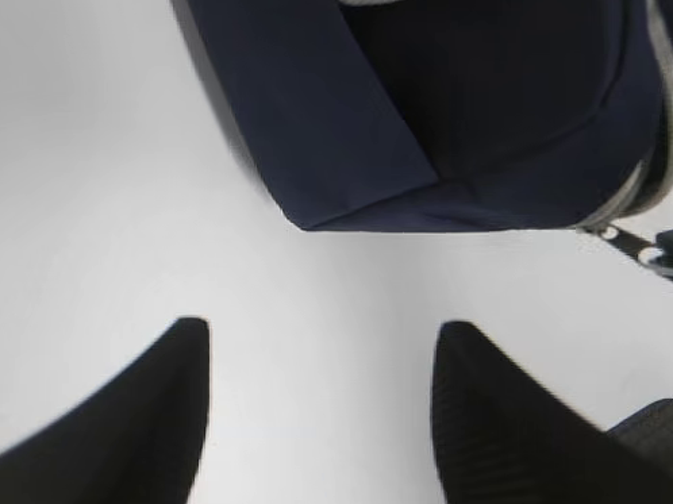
The bag near (479, 70) lies at roughly 7.5in from the camera.
The estimated depth of the spot at (39, 96) from the camera is 12.3in.
Judging by eye, the spot at (261, 15) is 9.5in from the camera.
